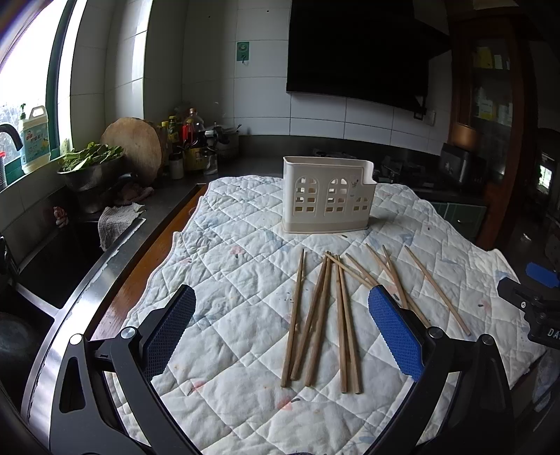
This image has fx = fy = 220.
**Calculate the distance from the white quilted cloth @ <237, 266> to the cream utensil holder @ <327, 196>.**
20.9 centimeters

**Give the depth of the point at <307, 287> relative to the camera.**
30.4 centimeters

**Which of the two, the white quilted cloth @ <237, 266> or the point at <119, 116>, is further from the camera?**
the point at <119, 116>

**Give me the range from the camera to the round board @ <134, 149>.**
63.4 centimeters

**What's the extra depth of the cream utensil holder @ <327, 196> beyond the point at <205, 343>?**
18.6 centimeters

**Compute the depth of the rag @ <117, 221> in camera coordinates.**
49.0 centimeters

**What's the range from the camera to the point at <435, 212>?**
56.4 centimeters

